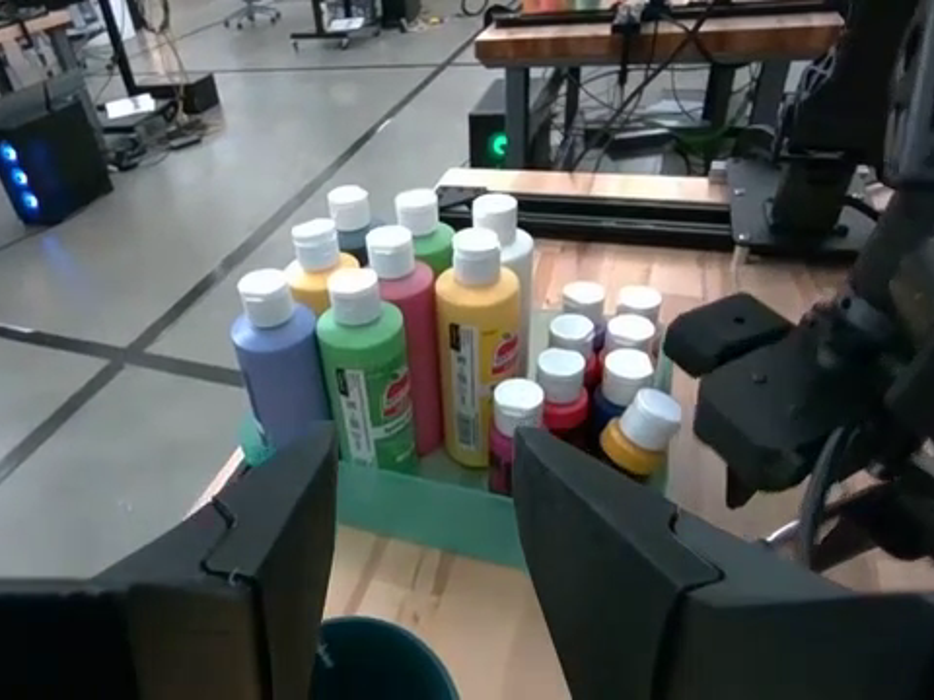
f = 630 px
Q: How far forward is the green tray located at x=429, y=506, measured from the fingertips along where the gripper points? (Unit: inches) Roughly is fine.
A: 8
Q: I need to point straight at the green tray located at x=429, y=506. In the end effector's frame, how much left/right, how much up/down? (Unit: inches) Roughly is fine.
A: 1 to the right, then 6 down
